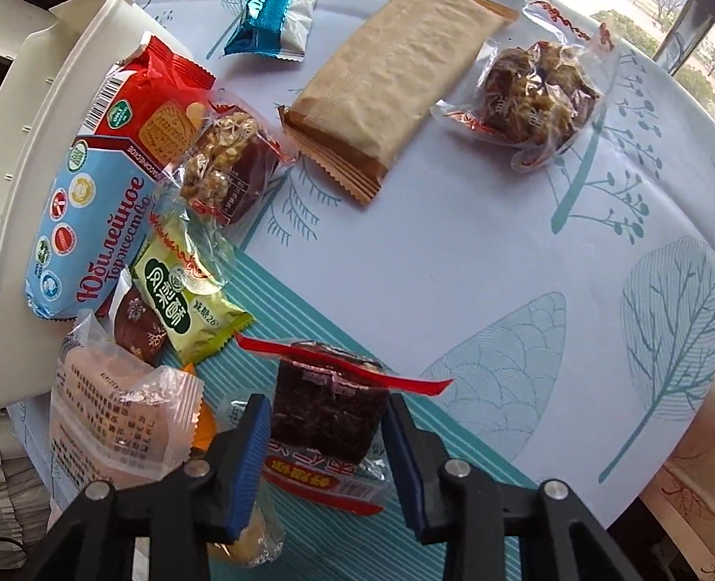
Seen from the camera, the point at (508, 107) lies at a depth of 4.4in.
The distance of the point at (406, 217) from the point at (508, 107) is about 2.5in.
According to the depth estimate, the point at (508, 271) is 5.1in from the camera.
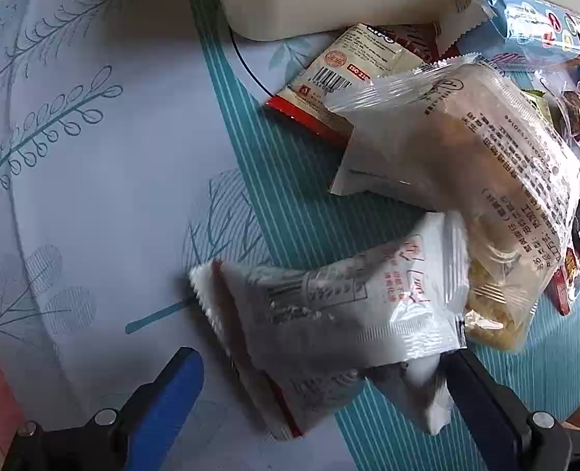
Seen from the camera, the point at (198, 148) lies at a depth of 6.0in.
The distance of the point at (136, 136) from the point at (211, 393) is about 5.5in.
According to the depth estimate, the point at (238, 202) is 6.1in from the camera.
